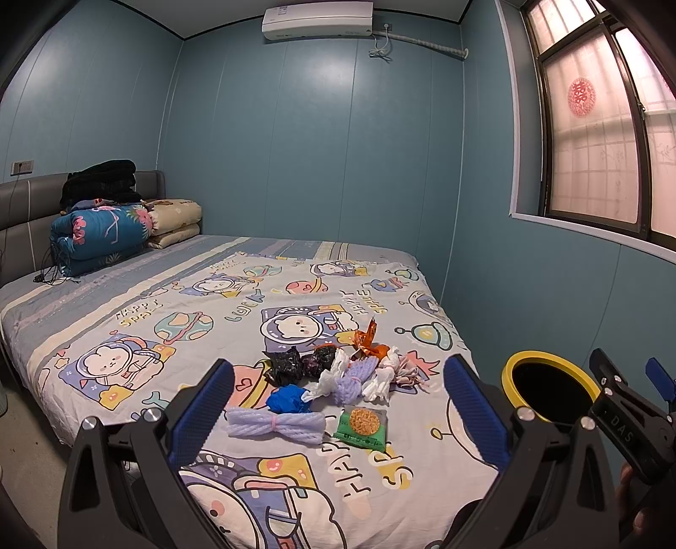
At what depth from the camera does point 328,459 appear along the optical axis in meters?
0.307

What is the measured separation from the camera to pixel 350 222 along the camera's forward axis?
1.895 meters

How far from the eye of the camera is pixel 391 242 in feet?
6.235

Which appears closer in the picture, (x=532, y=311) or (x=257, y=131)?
(x=532, y=311)

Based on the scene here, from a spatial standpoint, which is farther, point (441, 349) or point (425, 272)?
point (425, 272)

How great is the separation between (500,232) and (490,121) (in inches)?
27.61

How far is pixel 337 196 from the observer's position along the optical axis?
72.52 inches

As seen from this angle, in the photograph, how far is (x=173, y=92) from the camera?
1633 mm

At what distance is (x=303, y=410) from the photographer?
0.386 meters

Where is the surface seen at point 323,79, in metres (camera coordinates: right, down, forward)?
(-0.119, -1.615, 1.543)

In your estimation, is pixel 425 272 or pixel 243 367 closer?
pixel 243 367

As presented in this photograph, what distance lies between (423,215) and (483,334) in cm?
100.5

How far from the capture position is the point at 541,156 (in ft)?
2.790

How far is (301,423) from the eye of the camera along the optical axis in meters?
0.332

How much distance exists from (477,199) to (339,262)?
0.958 meters

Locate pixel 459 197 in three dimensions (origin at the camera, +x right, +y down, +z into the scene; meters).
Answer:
(0.903, -0.672, 1.714)

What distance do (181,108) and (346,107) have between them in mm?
1597

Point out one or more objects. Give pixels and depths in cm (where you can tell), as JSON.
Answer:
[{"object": "blue crumpled bag", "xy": [288, 399], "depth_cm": 38.2}, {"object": "cartoon-print cover", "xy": [168, 338], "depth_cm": 55.6}, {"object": "orange wrapper", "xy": [369, 340], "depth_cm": 58.2}, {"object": "lilac foam net", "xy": [276, 425]}, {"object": "green snack packet", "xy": [363, 427], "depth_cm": 33.6}]
